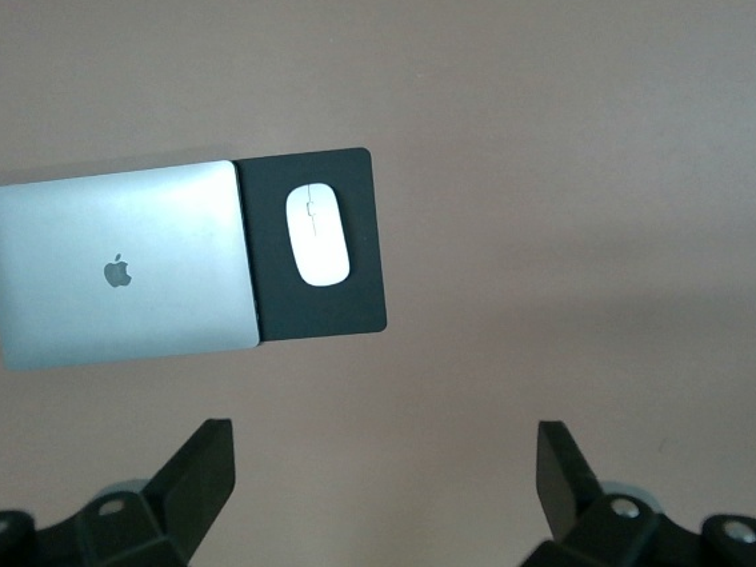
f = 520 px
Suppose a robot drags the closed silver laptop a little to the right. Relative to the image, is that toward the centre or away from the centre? toward the centre
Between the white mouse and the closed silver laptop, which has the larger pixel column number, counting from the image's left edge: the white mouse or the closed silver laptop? the white mouse
